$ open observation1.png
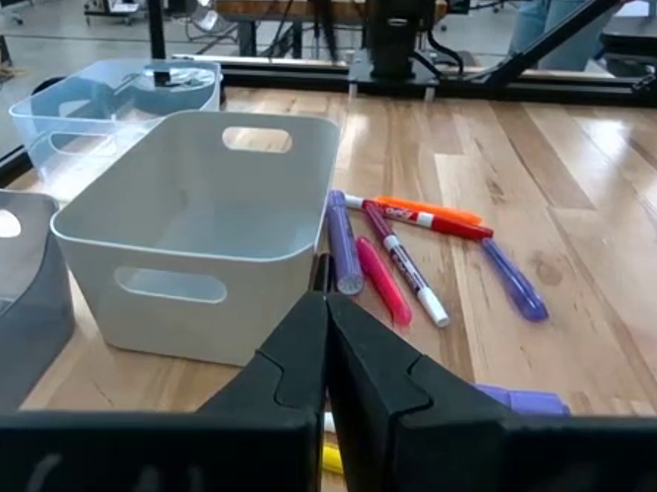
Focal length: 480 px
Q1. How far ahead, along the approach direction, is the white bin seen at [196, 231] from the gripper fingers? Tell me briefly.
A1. 0.291 meters more.

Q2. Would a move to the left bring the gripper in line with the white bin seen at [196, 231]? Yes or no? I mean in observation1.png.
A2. Yes

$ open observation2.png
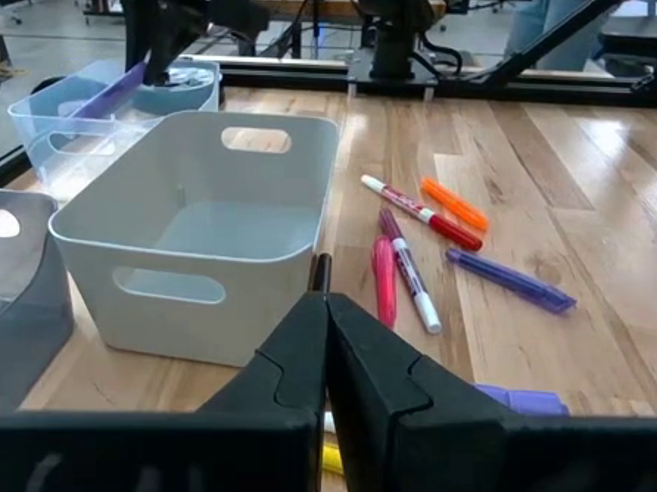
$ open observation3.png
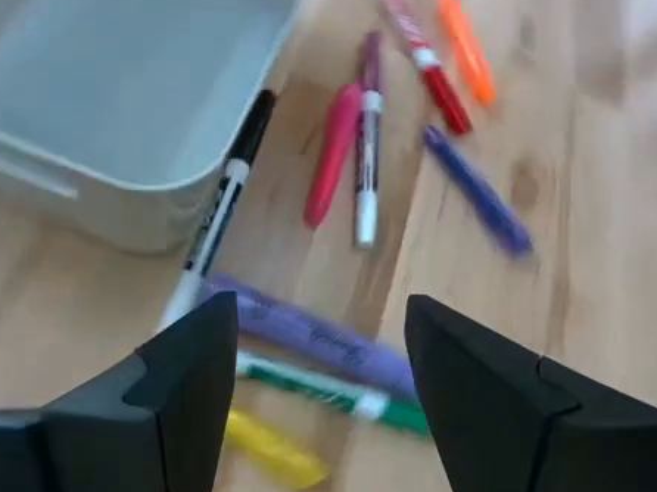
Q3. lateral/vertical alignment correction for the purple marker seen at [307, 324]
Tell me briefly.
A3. Shift 0.002 meters left and 0.062 meters down.

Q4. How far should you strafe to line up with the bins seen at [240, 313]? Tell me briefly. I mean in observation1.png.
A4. It's 0.036 meters left.

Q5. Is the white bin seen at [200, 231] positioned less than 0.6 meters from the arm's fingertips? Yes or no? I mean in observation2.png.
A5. Yes

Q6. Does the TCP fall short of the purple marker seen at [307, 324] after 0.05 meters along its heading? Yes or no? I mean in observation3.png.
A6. Yes

